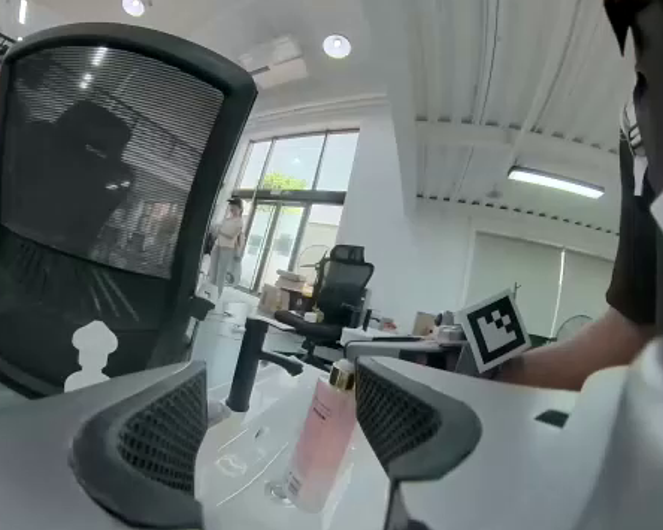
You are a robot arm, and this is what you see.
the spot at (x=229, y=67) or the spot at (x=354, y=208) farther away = the spot at (x=354, y=208)
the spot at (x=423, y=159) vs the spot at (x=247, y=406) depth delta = 7.8 ft
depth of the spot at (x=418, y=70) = 4.9 ft
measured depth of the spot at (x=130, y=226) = 0.8 ft
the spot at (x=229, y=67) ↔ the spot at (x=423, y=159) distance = 10.1 ft
